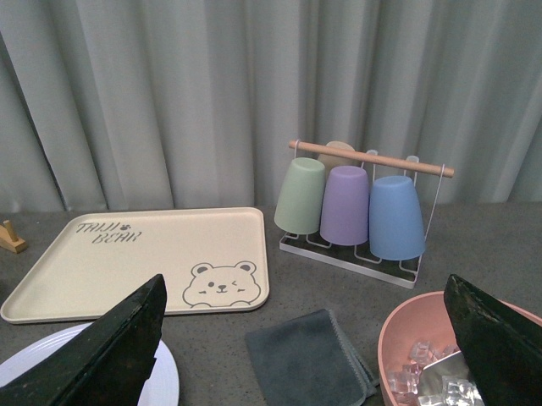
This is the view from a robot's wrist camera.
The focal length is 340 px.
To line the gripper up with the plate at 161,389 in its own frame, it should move 12.7cm left and 28.1cm down.
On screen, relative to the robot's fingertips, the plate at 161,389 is lower.
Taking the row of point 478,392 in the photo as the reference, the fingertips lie above it.
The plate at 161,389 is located 33.8cm from the end effector's fingertips.
